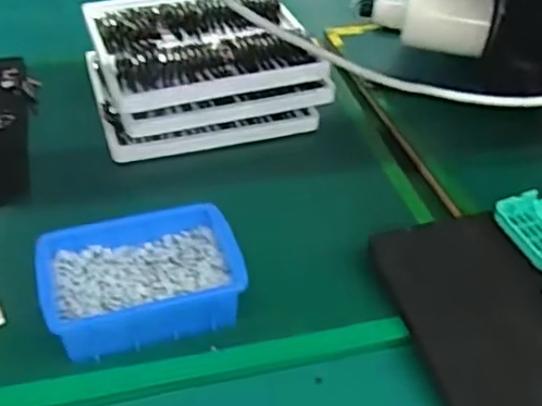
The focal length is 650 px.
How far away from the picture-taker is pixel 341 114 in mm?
738

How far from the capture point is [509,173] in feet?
2.342

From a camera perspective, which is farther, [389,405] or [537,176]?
[537,176]

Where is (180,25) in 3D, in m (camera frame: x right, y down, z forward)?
(-0.101, -0.197, 0.713)

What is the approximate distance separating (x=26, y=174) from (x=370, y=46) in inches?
18.60

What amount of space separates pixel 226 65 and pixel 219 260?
24.4 cm

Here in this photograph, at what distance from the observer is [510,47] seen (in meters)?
0.713

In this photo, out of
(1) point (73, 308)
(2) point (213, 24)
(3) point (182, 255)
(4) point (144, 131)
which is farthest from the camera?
(2) point (213, 24)

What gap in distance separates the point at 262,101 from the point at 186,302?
274 mm

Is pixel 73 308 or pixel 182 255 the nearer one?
pixel 73 308

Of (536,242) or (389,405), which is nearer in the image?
(389,405)

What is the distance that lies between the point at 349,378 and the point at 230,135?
0.985 ft

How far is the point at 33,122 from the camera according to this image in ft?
2.270

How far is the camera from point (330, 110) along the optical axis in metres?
0.733

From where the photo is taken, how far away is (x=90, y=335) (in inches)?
18.34

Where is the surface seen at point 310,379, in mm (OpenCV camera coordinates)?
(31, 136, 502)

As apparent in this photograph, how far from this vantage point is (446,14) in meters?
0.731

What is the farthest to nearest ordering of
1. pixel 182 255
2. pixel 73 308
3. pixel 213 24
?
pixel 213 24, pixel 182 255, pixel 73 308

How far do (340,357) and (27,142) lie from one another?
0.395 meters

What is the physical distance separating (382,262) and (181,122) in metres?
0.258

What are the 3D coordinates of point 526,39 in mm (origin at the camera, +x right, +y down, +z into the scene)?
(274, -176, 704)

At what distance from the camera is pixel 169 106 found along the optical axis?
64.6 cm

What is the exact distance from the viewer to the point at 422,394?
48.4cm
